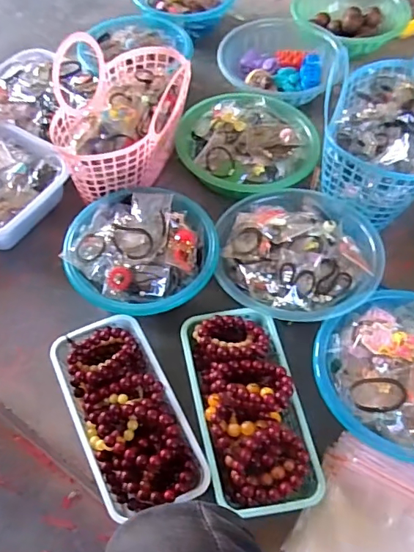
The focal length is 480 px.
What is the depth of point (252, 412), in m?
0.576
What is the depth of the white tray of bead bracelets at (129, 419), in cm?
61.4
